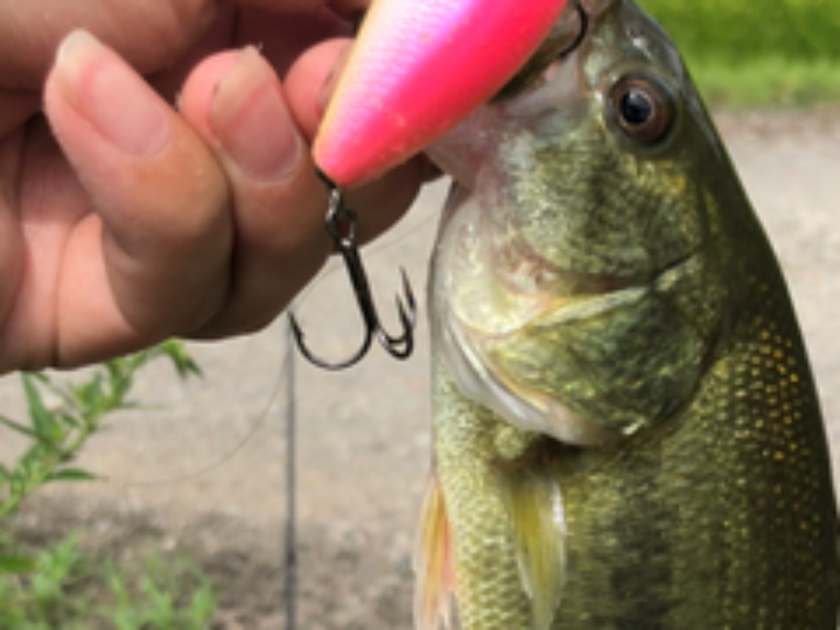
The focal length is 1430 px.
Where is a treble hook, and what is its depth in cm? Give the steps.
Position in the image: (362, 295)
Opposite edges: (330, 183), (365, 355)
Size in the image = sqrt((365 - 330)**2 + (355 - 183)**2) = 176 px
Real size ~ 2.9 cm
Distance = focal length * real size / size in the image = 1430 * 2.9 / 176 = 23.6 cm
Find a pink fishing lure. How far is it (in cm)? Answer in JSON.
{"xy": [463, 5], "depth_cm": 19.5}
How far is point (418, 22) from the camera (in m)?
0.197
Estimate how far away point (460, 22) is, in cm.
19.6
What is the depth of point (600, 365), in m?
0.244
